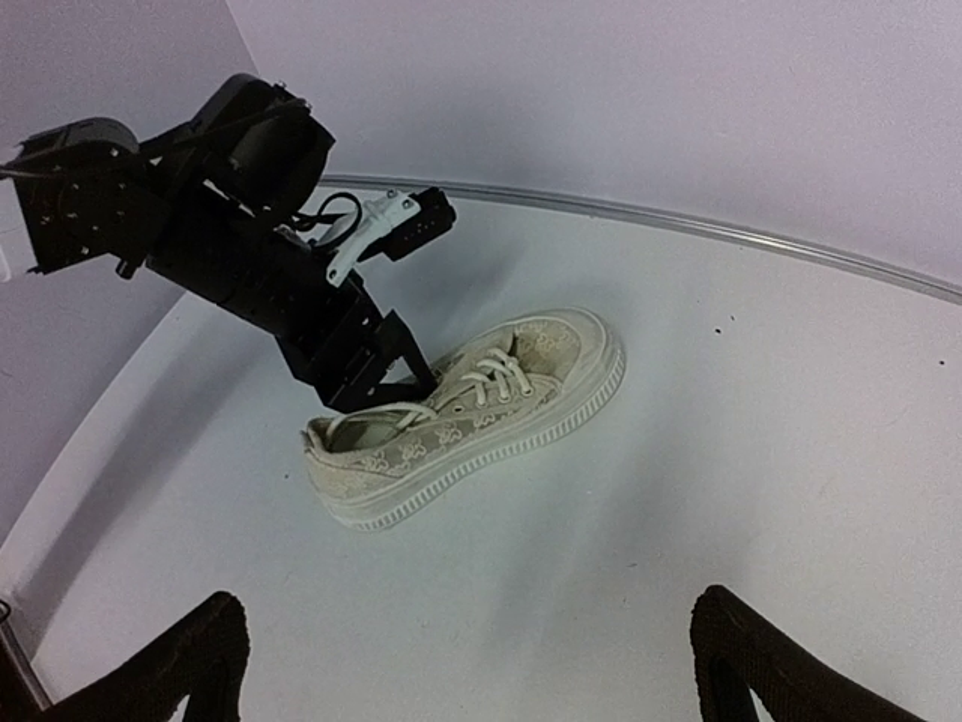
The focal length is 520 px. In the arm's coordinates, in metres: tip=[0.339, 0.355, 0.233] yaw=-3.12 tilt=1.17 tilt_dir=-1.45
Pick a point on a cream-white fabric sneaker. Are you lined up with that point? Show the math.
Cream-white fabric sneaker: pixel (522, 384)
Going straight down, the gripper lands at: (560, 687)
Error right in the image: about -0.006 m
Error up in the image: about 0.194 m
Image right, in the arm's axes = (cos(yaw), sin(yaw)) = (cos(-3.12), sin(-3.12)) = (-1.000, -0.022)
Image up, in the arm's axes = (-sin(yaw), cos(yaw)) = (0.022, -1.000)
Move = error right * image right + error up * image up = -0.006 * (-1.000, -0.022) + 0.194 * (0.022, -1.000) = (0.010, -0.194) m
Target = tip + move = (0.339, 0.355) + (0.010, -0.194) = (0.349, 0.161) m
Distance to move = sqrt(0.010^2 + (-0.194)^2) = 0.194 m
Lined up (within 0.02 m)? 0.194 >= 0.02, so no
